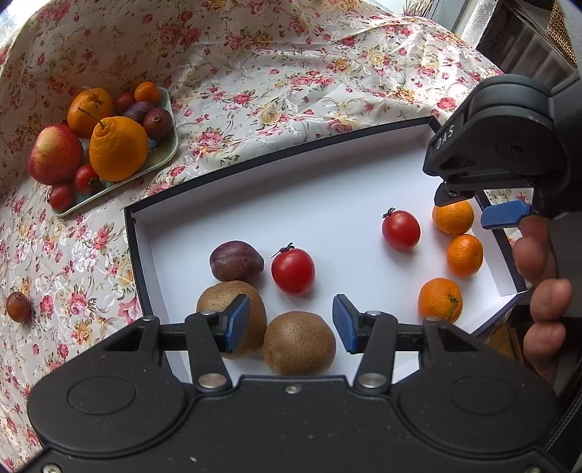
What's the distance between the spot at (389, 151) and the pale green tray seen at (173, 138)? Use cm. No need to be exact. Leave out the unit.
Answer: 24
11 centimeters — is the spot at (342, 153) closer than that to the camera?
Answer: no
Camera distance of the pale green tray seen at (173, 138)? Use cm. No need to be exact. Leave out the unit.
Answer: 27
What's farther from the viewpoint: the spot at (389, 151) or the spot at (393, 38)?
Answer: spot at (393, 38)
Is the spot at (262, 15) or is the spot at (185, 374) the farther one from the camera?
Answer: spot at (262, 15)
Is the camera more than 10 centimeters away from the spot at (375, 206)?
Answer: yes
